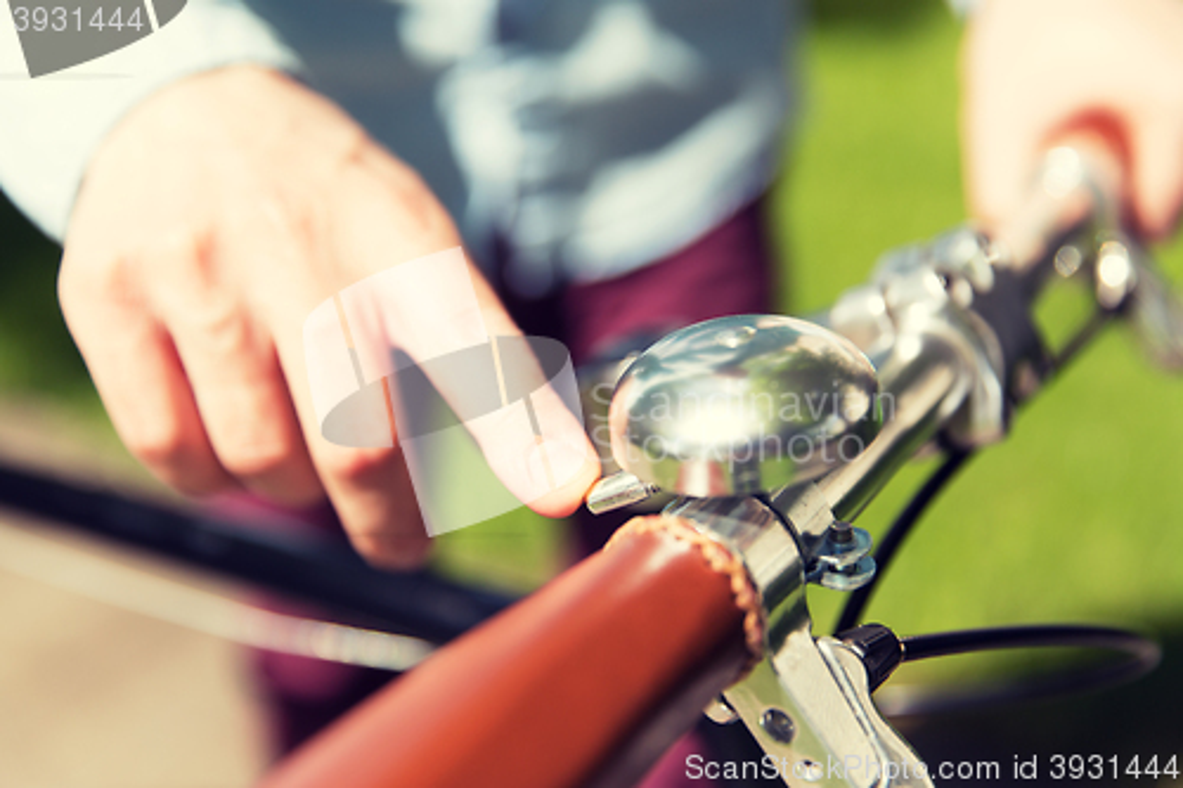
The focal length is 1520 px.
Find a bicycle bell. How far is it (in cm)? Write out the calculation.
Position in the image: (744, 408)
Edges: (609, 424), (876, 389)
Size in the image = sqrt((876 - 609)^2 + (424 - 389)^2) = 269 px
Real size ≈ 5.4 cm
Depth = focal length * real size / size in the image = 1520 * 5.4 / 269 = 30.5 cm
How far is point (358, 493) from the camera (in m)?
0.337
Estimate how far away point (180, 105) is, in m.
0.330
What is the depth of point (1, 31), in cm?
33.3
